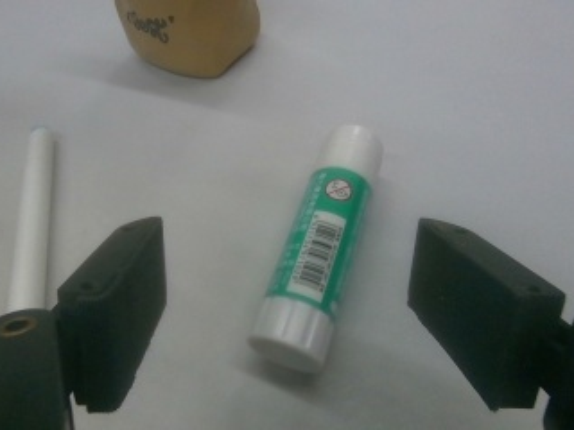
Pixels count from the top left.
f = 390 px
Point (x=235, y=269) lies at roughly 15.7 cm from the camera.
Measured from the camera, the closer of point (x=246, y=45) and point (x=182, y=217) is point (x=182, y=217).
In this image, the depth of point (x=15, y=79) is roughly 24.2 cm.
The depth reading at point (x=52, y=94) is 23.1 cm.
